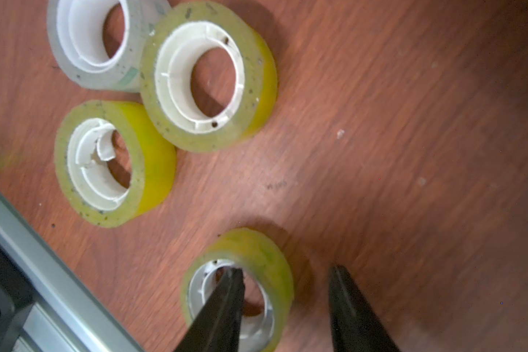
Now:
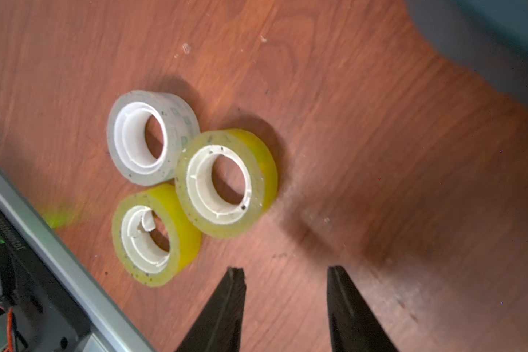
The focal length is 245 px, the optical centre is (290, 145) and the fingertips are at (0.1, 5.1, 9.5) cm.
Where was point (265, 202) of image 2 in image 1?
[260, 110]
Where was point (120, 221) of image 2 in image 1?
[66, 143]
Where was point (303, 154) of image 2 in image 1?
[312, 47]
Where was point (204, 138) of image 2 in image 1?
[180, 12]
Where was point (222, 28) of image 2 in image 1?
out of view
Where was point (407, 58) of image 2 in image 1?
out of view
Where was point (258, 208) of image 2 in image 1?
[252, 107]
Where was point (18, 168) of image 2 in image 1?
out of view
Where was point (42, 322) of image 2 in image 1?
out of view
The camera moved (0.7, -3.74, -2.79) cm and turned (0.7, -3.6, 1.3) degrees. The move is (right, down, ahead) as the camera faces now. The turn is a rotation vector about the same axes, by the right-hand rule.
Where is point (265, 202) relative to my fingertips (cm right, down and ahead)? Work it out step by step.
In image 1: (260, 110)
Lens distortion: small
Without the rotation = (260, 110) rotated by (-0.7, 3.6, -1.3) degrees = (275, 114)
Shift in y = 114 - 202 = -88 px
Pixels from centre = 114 - 145 = -31 px
Depth = (focal length * move down - pixels from centre * move ahead) / shift = (245 * (-3.74) - (-31) * (-2.79)) / (-88) = (-916.3 - 86.49) / (-88) = -1002.79 / (-88) = 11.4 cm
Right of the camera ~ -1.2 cm
Down from the camera ~ 2.5 cm
From the fingertips = (right, down, depth) - fingertips = (-1.2, 2.5, 11.4) - (0.1, 5.1, 9.5) = (-1.3, -2.6, 1.9) cm
Would closing now pinch that exact spot? no
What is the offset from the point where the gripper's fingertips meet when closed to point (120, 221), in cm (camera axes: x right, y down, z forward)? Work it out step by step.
In image 1: (66, 143)
Lens distortion: small
Without the rotation = (66, 143) rotated by (-0.7, 3.6, -1.3) degrees = (93, 151)
Shift in y = 151 - 221 = -70 px
Pixels from centre = 151 - 145 = 6 px
Depth = (focal length * move down - pixels from centre * move ahead) / shift = (245 * (-3.74) - 6 * (-2.79)) / (-70) = (-916.3 - (-16.74)) / (-70) = -899.56 / (-70) = 12.9 cm
Right of the camera ~ -9.0 cm
Down from the camera ~ 3.7 cm
From the fingertips = (right, down, depth) - fingertips = (-9.0, 3.7, 12.9) - (0.1, 5.1, 9.5) = (-9.1, -1.4, 3.4) cm
Would closing now pinch that exact spot? no
